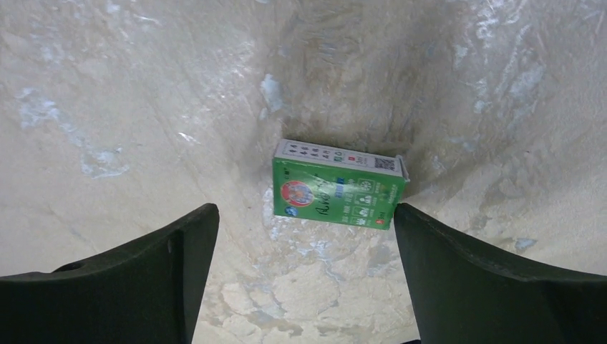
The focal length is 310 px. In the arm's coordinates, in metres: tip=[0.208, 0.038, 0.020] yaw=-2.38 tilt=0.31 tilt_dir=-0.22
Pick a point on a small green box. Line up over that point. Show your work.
Small green box: pixel (338, 185)
Where the gripper would land: (305, 208)
Error right in the picture ≈ 0.015 m
Error up in the picture ≈ 0.019 m
Picture right, in the arm's axes = (cos(yaw), sin(yaw)) = (cos(-2.38), sin(-2.38)) = (-0.724, -0.690)
Picture up, in the arm's axes = (-sin(yaw), cos(yaw)) = (0.690, -0.724)
Move = error right × picture right + error up × picture up = 0.015 × (-0.724, -0.690) + 0.019 × (0.690, -0.724) = (0.002, -0.024) m
Target = tip + move = (0.208, 0.038) + (0.002, -0.024) = (0.210, 0.014) m
Distance to move = √(0.002² + (-0.024)²) = 0.024 m
Lined up before moving (within 0.02 m)? 0.024 ≥ 0.02, so no
